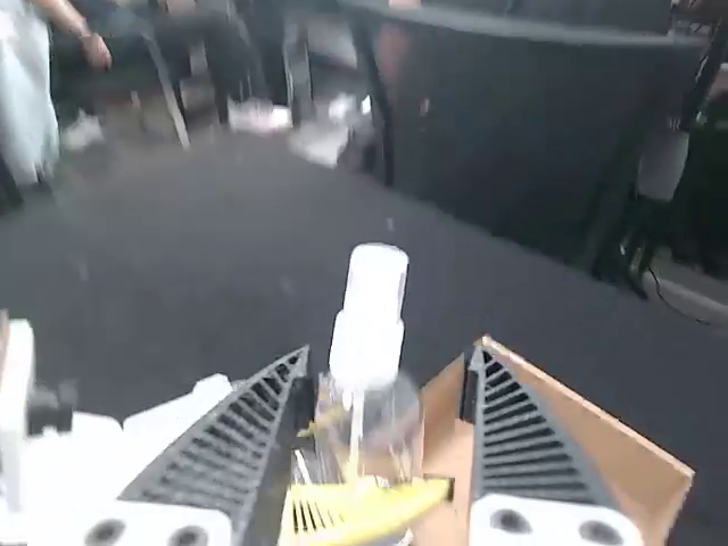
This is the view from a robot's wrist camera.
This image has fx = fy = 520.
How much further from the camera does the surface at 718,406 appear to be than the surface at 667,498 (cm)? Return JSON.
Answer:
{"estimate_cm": 6.8}
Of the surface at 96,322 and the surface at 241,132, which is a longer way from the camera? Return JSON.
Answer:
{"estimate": "surface at 241,132"}
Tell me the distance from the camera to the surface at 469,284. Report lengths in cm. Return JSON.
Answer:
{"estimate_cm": 46.4}
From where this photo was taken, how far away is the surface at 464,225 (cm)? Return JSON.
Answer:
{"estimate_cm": 52.1}
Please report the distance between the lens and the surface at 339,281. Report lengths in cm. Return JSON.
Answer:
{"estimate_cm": 47.3}
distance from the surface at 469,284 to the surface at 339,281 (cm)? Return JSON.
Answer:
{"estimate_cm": 11.7}
